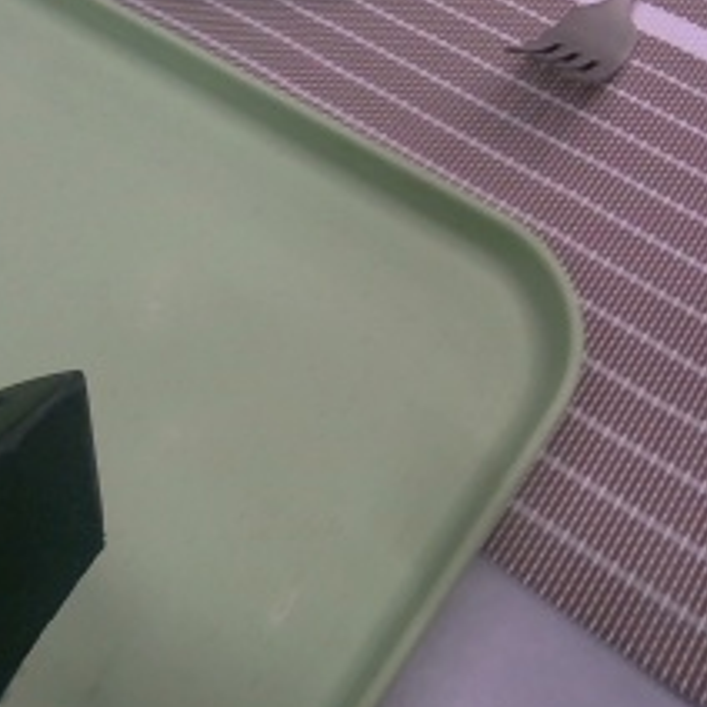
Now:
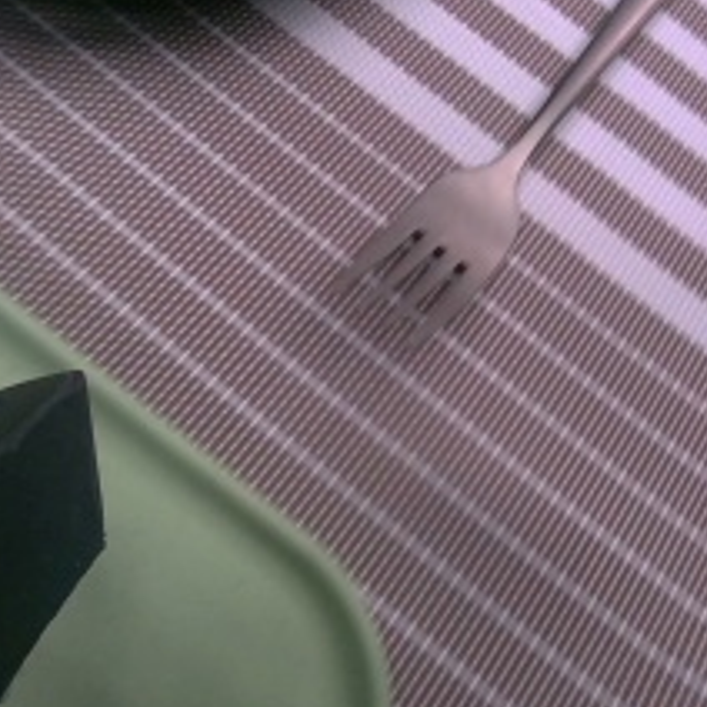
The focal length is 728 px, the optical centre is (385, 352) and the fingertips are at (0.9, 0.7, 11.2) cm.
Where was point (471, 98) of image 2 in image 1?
out of view
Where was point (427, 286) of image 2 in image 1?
[563, 80]
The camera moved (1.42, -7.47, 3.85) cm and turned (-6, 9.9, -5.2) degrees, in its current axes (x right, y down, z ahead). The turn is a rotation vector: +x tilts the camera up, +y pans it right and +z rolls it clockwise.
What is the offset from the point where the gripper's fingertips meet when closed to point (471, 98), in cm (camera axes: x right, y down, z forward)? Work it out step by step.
In image 1: out of view, so can't triangulate
Estimated depth ≈ 17.1 cm
Right of the camera = (x - centre x) * depth / focal length = (471 - 385) * 17.1 / 728 = 2.0 cm
Down from the camera = (y - centre y) * depth / focal length = (98 - 352) * 17.1 / 728 = -6.0 cm
From the fingertips = (right, down, depth) - fingertips = (2.0, -6.0, 17.1) - (0.9, 0.7, 11.2) = (1.1, -6.7, 5.9) cm
Is that point where the fingertips would close? no
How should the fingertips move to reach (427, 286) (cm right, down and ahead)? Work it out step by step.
In image 1: (563, 80)
Lens distortion: small
With the camera's turn undone = (563, 80) rotated by (6, -9.9, 5.2) degrees = (466, 11)
Parallax in y = 11 - 286 = -275 px
Pixels from centre = 11 - 352 = -341 px
Depth = (focal length * move down - pixels from centre * move ahead) / parallax = (728 * (-7.47) - (-341) * 3.85) / (-275) = (-5438.16 - (-1312.85)) / (-275) = -4125.31 / (-275) = 15.0 cm
Right of the camera = (x - centre x) * depth / focal length = (427 - 385) * 15.0 / 728 = 0.9 cm
Down from the camera = (y - centre y) * depth / focal length = (286 - 352) * 15.0 / 728 = -1.4 cm
From the fingertips = (right, down, depth) - fingertips = (0.9, -1.4, 15.0) - (0.9, 0.7, 11.2) = (0.0, -2.1, 3.8) cm
Is that point where the fingertips would close? no
